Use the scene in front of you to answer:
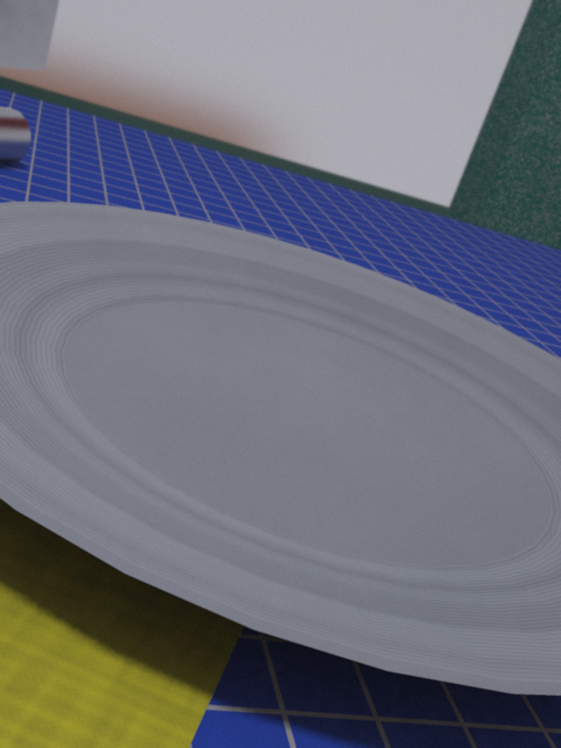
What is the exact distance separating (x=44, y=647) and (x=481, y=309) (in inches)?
14.52

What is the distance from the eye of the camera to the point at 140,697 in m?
0.15

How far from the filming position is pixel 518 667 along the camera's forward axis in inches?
6.24

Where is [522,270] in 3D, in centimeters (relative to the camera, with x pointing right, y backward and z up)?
(17.4, -62.1, 7.4)

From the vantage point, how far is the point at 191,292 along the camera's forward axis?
1.077ft

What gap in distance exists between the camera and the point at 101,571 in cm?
17.5

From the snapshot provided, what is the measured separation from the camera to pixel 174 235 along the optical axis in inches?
13.92

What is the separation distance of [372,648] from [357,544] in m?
0.06

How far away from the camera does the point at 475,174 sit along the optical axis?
1.97m

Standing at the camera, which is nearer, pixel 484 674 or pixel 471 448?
pixel 484 674

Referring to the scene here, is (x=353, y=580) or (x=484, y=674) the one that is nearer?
(x=484, y=674)

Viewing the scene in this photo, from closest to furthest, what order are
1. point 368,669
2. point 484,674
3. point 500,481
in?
point 484,674, point 368,669, point 500,481

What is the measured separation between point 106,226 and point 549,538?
198 millimetres

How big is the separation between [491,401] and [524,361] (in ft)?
0.12

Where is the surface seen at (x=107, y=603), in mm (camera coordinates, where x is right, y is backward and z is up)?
(-33, -167, -44)

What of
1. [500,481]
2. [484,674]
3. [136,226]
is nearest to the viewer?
[484,674]

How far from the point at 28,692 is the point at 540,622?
10.6 centimetres

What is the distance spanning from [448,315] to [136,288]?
0.14m

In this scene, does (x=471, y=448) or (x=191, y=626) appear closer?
(x=191, y=626)

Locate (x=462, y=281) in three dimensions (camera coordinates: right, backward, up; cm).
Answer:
(11.0, -52.5, 5.6)

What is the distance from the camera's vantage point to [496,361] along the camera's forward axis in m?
0.35

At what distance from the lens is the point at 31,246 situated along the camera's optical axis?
293mm

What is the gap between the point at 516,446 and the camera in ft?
0.97
